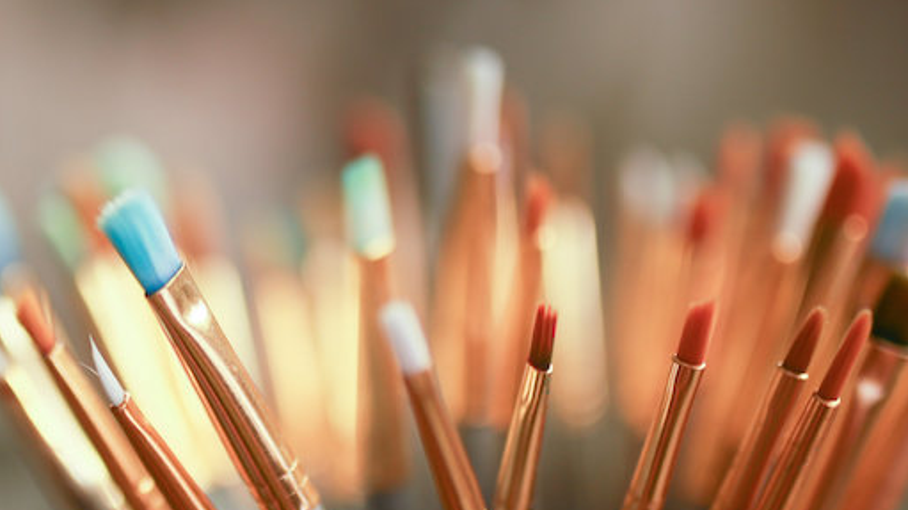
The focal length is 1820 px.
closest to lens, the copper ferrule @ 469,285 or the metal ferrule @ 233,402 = the metal ferrule
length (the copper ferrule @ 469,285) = 4.1 centimetres
